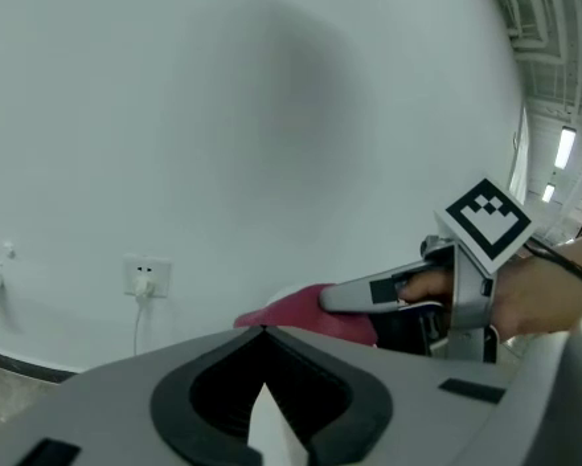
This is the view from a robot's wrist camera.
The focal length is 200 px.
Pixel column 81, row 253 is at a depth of 22.2 centimeters.
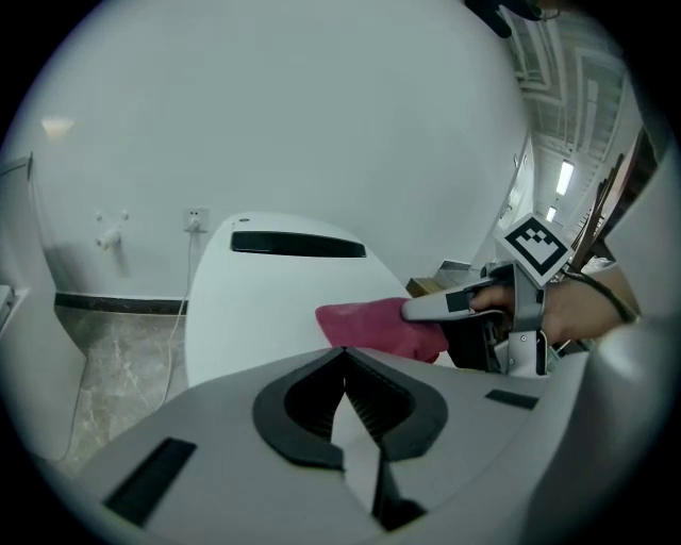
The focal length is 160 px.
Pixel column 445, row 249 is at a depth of 114.9 centimeters.
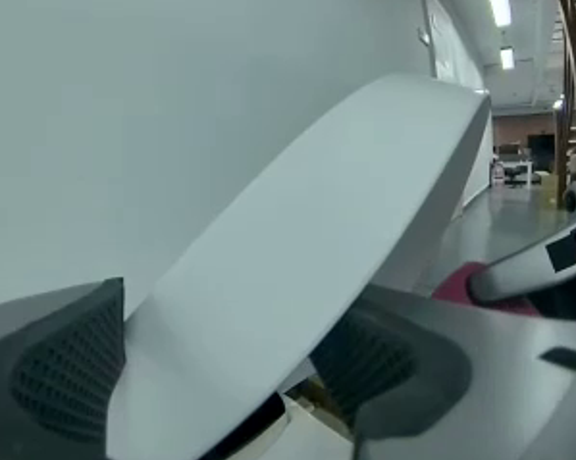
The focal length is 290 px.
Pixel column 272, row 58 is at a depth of 70.8 centimeters.
